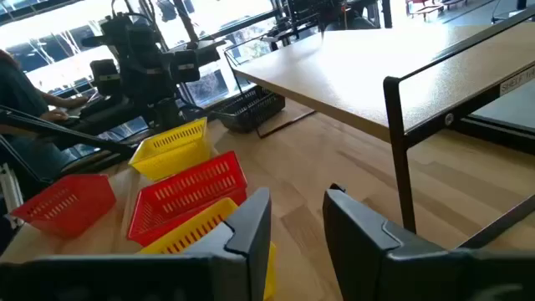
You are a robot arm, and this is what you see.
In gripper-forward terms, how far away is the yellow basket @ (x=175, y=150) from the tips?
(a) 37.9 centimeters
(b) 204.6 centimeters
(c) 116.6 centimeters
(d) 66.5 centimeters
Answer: a
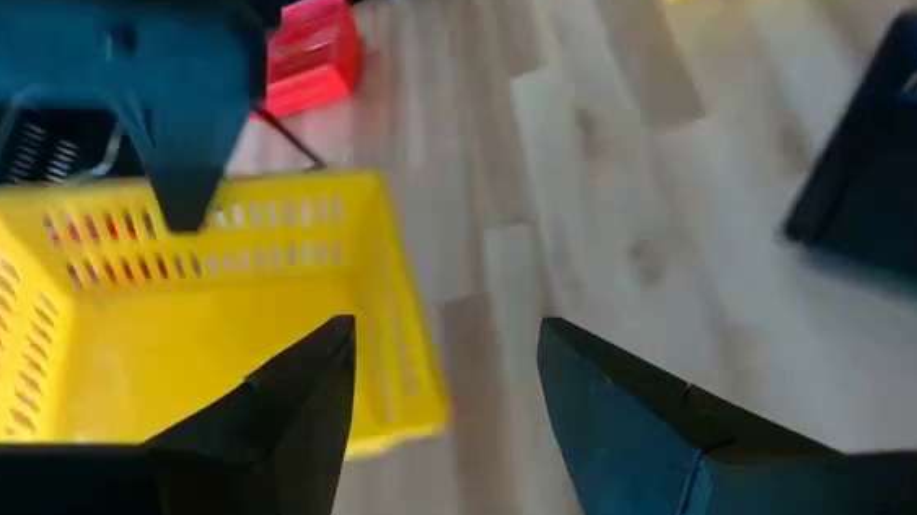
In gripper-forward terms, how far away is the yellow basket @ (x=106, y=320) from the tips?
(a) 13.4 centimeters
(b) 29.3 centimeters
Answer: a
